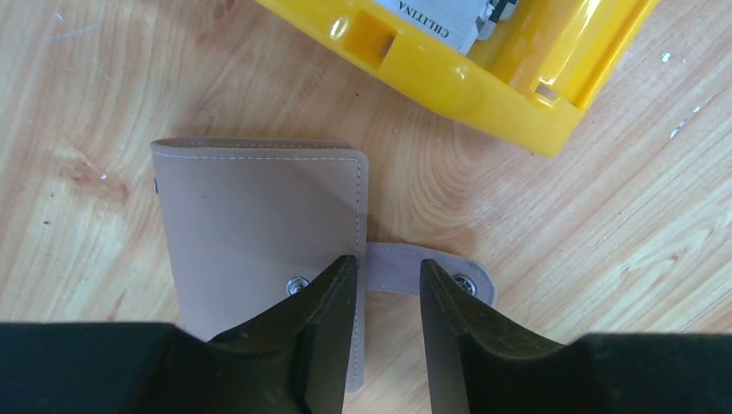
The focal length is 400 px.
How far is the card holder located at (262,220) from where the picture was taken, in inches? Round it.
6
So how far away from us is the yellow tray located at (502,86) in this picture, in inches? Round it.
3
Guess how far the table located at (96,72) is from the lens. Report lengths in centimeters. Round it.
15
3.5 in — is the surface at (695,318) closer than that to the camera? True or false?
false
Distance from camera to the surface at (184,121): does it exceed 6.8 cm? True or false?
true
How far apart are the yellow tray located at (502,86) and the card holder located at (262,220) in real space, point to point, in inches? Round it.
4
